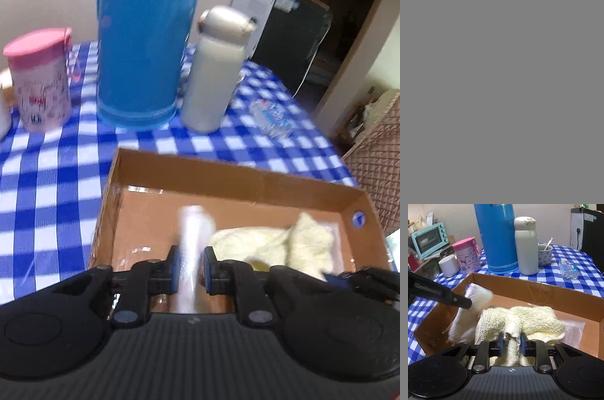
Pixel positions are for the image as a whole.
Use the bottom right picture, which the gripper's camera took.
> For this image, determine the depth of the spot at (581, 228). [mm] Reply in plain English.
The camera sees the spot at (581, 228) at a depth of 516 millimetres.
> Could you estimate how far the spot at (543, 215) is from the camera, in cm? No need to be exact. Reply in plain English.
From where the picture was taken, the spot at (543, 215) is about 73 centimetres away.
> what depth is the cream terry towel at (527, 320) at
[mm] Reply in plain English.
Seen from the camera, the cream terry towel at (527, 320) lies at a depth of 142 millimetres.
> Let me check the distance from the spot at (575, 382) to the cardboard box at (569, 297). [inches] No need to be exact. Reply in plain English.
Between the spot at (575, 382) and the cardboard box at (569, 297), the distance is 7 inches.
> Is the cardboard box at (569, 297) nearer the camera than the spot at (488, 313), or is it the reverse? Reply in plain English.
Measured from the camera, the closer of the cardboard box at (569, 297) and the spot at (488, 313) is the spot at (488, 313).
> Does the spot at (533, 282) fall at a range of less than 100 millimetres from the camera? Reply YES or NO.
NO
